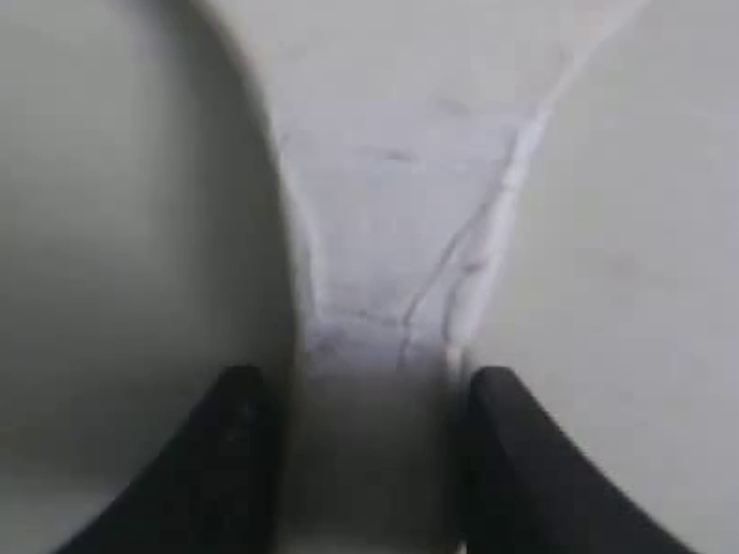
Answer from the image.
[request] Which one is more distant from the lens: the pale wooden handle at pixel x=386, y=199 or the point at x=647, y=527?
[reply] the pale wooden handle at pixel x=386, y=199
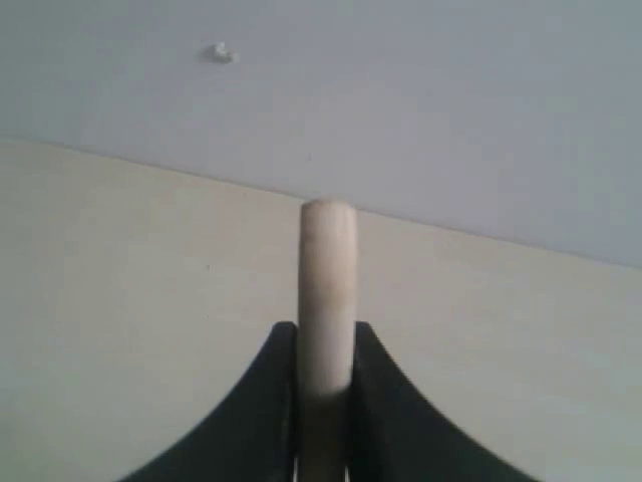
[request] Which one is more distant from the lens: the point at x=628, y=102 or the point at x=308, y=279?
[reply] the point at x=628, y=102
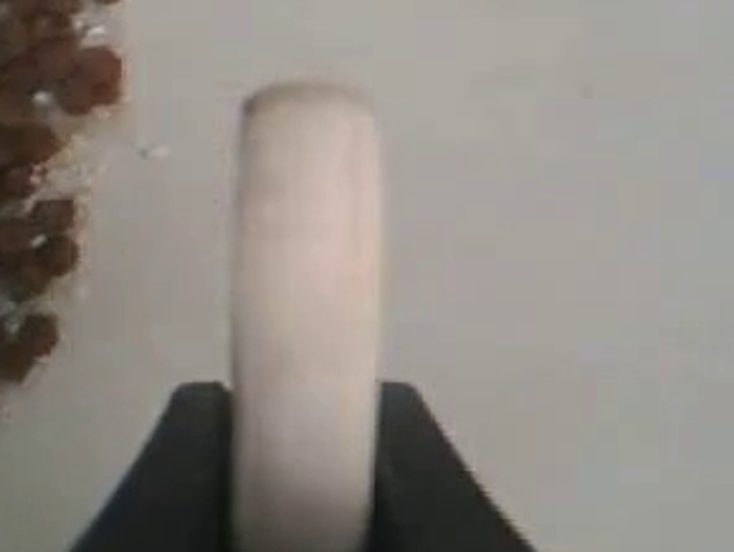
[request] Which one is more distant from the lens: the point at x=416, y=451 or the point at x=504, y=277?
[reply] the point at x=504, y=277
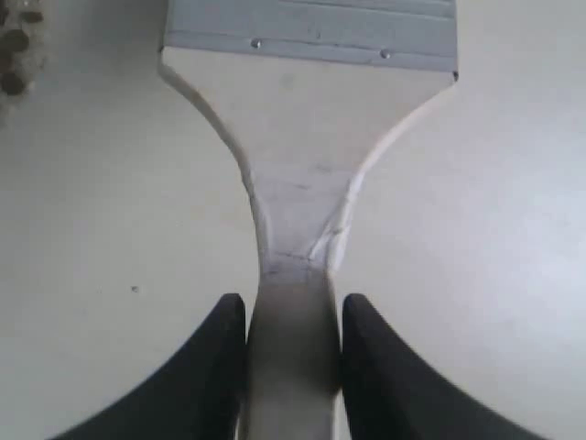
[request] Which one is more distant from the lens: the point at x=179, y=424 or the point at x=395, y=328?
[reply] the point at x=395, y=328
